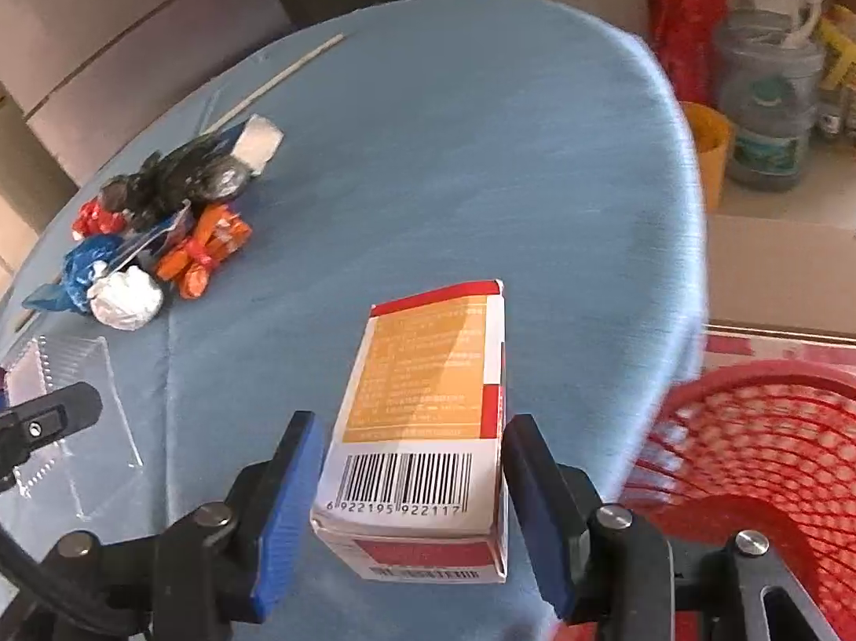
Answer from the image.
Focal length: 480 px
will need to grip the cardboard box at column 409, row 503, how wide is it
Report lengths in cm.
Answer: Approx. 4.4 centimetres.
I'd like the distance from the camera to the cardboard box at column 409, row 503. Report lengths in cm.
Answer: Approx. 10.5 centimetres.
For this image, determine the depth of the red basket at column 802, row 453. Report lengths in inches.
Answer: Approx. 8.0 inches.
